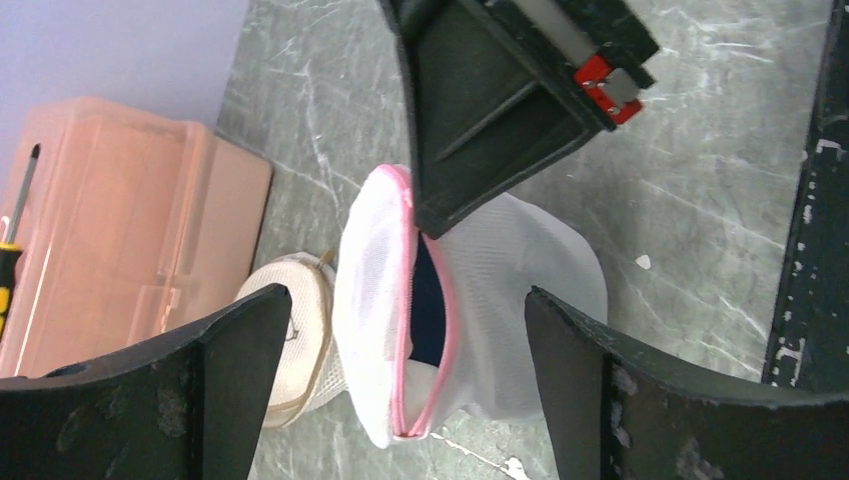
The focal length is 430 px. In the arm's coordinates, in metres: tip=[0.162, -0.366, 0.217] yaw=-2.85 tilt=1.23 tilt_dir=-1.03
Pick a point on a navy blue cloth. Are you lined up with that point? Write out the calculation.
Navy blue cloth: pixel (429, 302)
Where the gripper would land, going straight down: (479, 309)
Error right in the image: about -0.019 m
Error up in the image: about 0.004 m
Image right, in the arm's axes = (cos(yaw), sin(yaw)) = (cos(-2.85), sin(-2.85)) = (-0.958, -0.287)
Image up, in the arm's axes = (-sin(yaw), cos(yaw)) = (0.287, -0.958)
Move = error right * image right + error up * image up = -0.019 * (-0.958, -0.287) + 0.004 * (0.287, -0.958) = (0.019, 0.002) m
Target = tip + move = (0.162, -0.366) + (0.019, 0.002) = (0.181, -0.364) m
Length of the move = sqrt(0.019^2 + 0.002^2) = 0.019 m
Lined up (within 0.02 m)? 0.019 < 0.02, so yes
